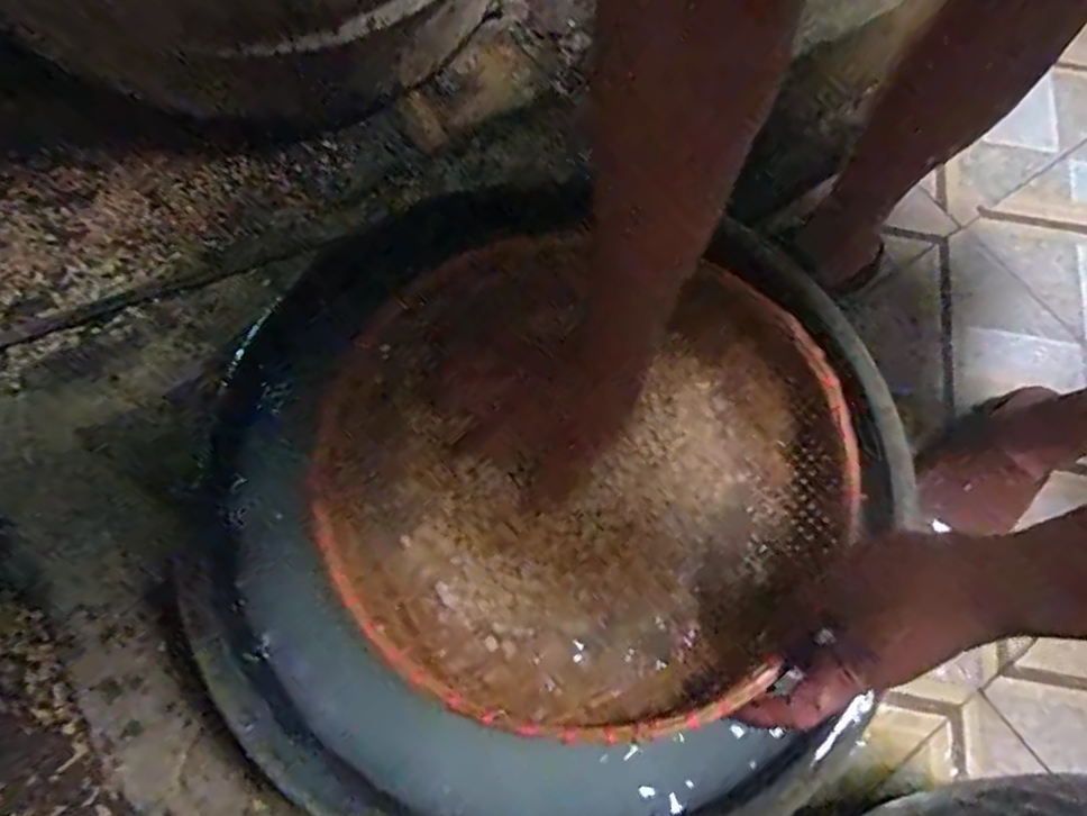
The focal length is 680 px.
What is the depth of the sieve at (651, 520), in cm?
47.4
